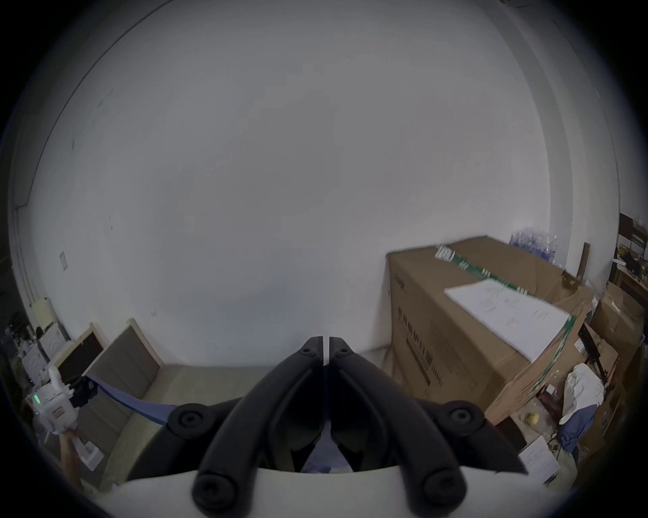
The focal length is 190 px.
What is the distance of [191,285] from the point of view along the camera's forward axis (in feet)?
2.45

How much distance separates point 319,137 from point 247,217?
1.281ft

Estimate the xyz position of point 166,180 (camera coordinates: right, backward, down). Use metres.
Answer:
(-0.665, -0.592, -0.332)

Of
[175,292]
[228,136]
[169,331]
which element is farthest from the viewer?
[169,331]

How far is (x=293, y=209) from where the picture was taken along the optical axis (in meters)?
0.67

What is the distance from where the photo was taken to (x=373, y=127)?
1.903 ft

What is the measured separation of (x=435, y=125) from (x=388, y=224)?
0.47 metres

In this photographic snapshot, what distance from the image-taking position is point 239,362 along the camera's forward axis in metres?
0.89

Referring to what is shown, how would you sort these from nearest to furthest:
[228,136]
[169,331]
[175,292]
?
[228,136] → [175,292] → [169,331]

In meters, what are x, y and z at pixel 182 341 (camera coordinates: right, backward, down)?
(-0.821, -0.853, 0.479)

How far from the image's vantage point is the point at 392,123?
57.3 cm

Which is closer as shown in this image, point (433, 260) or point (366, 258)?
point (433, 260)

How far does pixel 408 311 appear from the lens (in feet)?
1.93

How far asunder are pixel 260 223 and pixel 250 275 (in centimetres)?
21.7

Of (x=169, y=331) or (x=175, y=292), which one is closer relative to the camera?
(x=175, y=292)

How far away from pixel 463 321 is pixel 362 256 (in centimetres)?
47.3

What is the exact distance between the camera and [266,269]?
0.74 m

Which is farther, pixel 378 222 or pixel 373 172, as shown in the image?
pixel 378 222

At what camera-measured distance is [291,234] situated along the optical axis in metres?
0.70

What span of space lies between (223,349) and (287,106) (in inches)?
45.66

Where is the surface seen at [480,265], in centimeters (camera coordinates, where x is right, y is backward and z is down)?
(50.6, -49.0, 1.9)

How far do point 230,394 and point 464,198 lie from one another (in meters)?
1.40

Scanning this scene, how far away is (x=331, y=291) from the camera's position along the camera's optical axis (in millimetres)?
782
